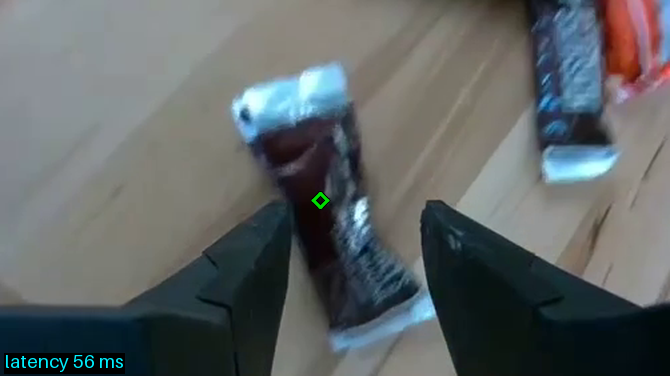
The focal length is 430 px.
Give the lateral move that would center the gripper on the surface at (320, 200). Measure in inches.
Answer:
Left 0.4 in.
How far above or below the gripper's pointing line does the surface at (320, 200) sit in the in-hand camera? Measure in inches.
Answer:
Up 0.1 in.
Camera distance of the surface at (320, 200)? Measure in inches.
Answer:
About 4.5 in.
